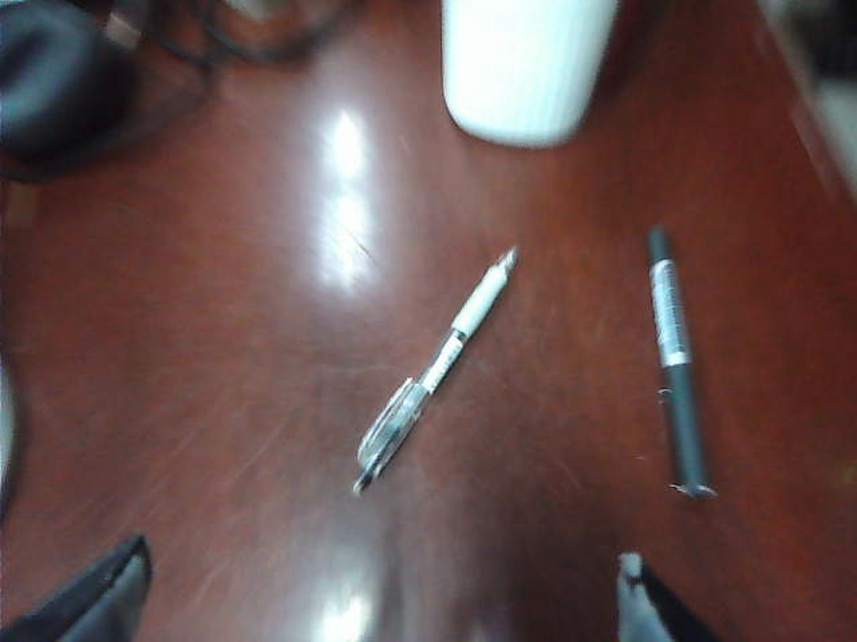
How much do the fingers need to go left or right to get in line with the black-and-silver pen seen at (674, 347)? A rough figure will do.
120 mm to the right.

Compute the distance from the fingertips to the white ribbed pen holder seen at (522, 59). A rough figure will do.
~278 mm.

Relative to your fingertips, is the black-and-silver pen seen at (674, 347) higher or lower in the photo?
Higher.

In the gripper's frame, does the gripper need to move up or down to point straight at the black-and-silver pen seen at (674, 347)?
Down.

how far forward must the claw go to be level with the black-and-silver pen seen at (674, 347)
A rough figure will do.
~188 mm.

